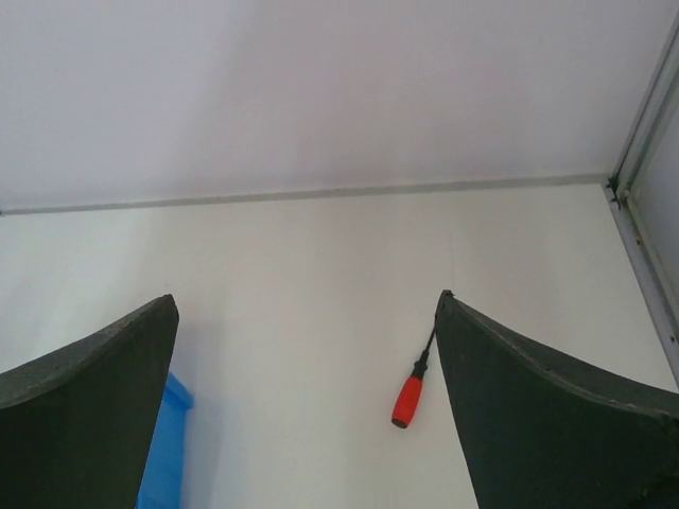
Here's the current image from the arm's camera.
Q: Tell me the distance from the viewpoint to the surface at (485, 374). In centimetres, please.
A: 11
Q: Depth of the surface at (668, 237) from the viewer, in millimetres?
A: 610
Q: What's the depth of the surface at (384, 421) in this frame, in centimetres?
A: 53
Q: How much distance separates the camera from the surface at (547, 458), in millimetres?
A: 82
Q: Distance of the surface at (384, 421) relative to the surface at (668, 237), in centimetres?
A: 43
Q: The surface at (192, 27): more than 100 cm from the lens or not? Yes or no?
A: No.
